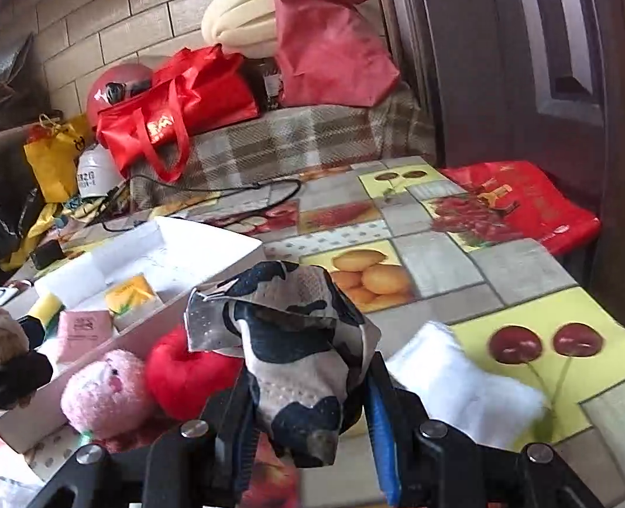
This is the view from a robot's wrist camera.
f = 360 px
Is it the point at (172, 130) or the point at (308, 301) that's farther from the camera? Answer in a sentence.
The point at (172, 130) is further away.

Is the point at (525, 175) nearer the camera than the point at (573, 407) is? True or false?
false

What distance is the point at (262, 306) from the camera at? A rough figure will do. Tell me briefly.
Around 10cm.

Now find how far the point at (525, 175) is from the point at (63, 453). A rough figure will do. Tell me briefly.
83cm

